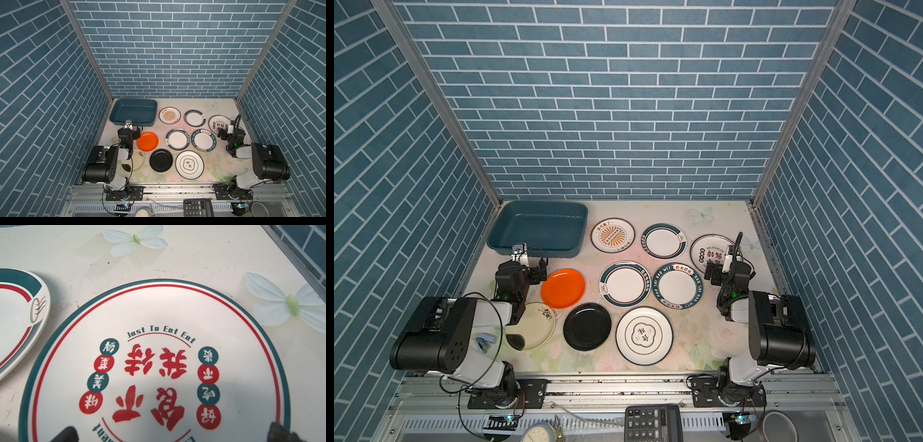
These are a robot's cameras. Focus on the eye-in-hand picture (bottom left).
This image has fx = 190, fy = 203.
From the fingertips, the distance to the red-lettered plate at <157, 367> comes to 88 mm.
